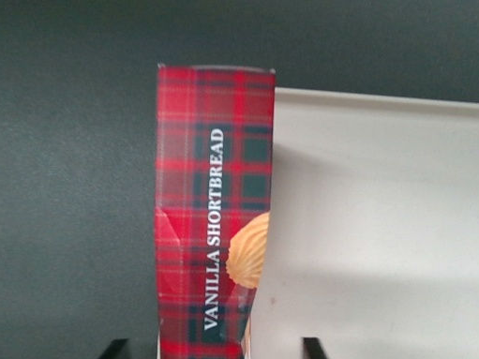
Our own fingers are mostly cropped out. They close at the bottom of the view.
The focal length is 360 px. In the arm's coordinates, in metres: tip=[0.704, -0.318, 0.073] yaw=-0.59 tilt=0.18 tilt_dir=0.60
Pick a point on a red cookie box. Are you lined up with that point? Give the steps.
Red cookie box: at (204, 187)
Spot straight below the gripper: (212, 346)
Offset right in the image ≈ -0.002 m
Offset up in the image ≈ 0.067 m
Image right, in the arm's axes = (cos(yaw), sin(yaw)) = (cos(-0.59), sin(-0.59)) = (0.831, -0.556)
Image up, in the arm's axes = (-sin(yaw), cos(yaw)) = (0.556, 0.831)
Move = offset right × image right + offset up × image up = -0.002 × (0.831, -0.556) + 0.067 × (0.556, 0.831) = (0.036, 0.057) m
New position = tip + move = (0.704, -0.318) + (0.036, 0.057) = (0.740, -0.261) m
Length of the move = √(0.036² + 0.057²) = 0.067 m
Lined up (within 0.02 m)? 0.067 ≥ 0.02, so no
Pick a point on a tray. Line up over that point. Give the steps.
Tray: at (405, 235)
Spot straight below the gripper: (212, 346)
Offset right in the image ≈ 0.123 m
Offset up in the image ≈ 0.048 m
Image right, in the arm's axes = (cos(yaw), sin(yaw)) = (cos(-0.59), sin(-0.59)) = (0.831, -0.556)
Image up, in the arm's axes = (-sin(yaw), cos(yaw)) = (0.556, 0.831)
Move = offset right × image right + offset up × image up = 0.123 × (0.831, -0.556) + 0.048 × (0.556, 0.831) = (0.129, -0.029) m
New position = tip + move = (0.704, -0.318) + (0.129, -0.029) = (0.833, -0.347) m
Length of the move = √(0.129² + (-0.029)²) = 0.132 m
Lined up before moving (within 0.02 m)? 0.132 ≥ 0.02, so no
